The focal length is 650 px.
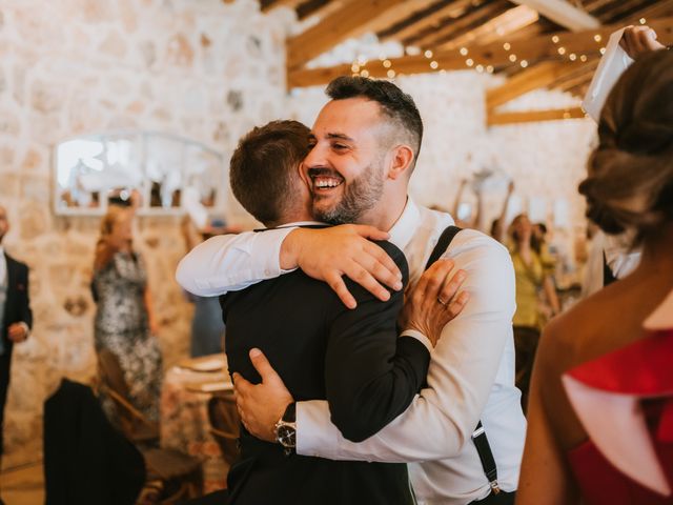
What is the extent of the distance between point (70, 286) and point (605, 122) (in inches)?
187

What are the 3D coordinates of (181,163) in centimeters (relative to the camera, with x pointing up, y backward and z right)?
(75, -553, -131)

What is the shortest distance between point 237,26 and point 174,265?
7.63 feet

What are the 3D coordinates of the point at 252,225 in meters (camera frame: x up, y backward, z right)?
(0.25, -6.19, -0.79)

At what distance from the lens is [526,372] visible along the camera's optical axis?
3.08 meters

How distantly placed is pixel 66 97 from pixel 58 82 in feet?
0.38

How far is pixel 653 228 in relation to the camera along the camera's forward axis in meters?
0.75

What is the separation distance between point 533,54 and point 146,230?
3678mm

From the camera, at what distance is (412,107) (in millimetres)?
1557

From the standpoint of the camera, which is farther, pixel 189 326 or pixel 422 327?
pixel 189 326

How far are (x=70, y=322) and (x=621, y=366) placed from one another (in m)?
4.83

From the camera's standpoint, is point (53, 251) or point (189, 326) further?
point (189, 326)

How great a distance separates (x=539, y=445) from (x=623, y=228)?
0.31m

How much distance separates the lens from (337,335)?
111cm

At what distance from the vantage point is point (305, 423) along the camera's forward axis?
3.86 ft

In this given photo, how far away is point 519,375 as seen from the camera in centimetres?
301

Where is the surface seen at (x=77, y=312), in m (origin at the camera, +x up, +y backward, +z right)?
(-0.46, -4.95, -1.96)

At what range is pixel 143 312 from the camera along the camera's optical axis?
14.7 feet

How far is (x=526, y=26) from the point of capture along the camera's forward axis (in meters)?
8.04

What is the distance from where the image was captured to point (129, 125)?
5246mm

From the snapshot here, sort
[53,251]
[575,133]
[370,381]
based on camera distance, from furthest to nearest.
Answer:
[575,133] → [53,251] → [370,381]

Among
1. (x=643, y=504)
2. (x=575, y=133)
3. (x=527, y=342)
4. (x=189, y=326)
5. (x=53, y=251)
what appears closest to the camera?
(x=643, y=504)

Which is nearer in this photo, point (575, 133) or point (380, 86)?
point (380, 86)
